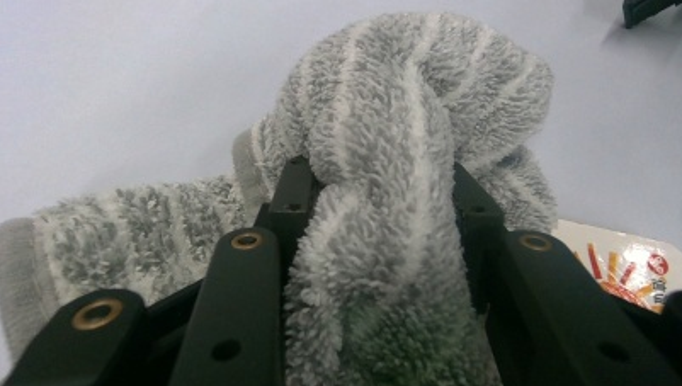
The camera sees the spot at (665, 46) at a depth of 0.162 metres.
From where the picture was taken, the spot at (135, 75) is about 0.154 metres away.
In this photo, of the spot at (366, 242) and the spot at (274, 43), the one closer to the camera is the spot at (366, 242).
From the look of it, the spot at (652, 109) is 0.150 metres from the camera.
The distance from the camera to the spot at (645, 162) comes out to 0.142 metres.
